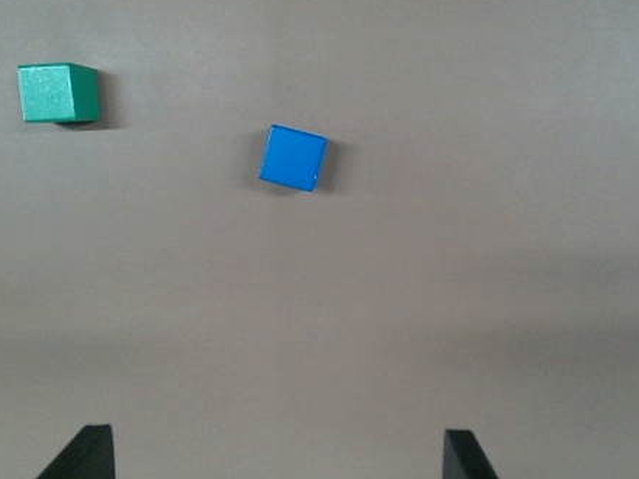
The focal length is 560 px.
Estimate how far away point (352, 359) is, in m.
0.576
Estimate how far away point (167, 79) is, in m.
0.537
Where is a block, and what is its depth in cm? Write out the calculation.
Pixel: (294, 153)
Endpoints: (265, 152), (320, 165)
Apparent size = √((320 − 265)² + (165 − 152)²) = 57 px
Actual size ≈ 4.9 cm
Depth = focal length × actual size ÷ apparent size = 560 × 4.9 ÷ 57 = 48.1 cm
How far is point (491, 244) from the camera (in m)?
0.548
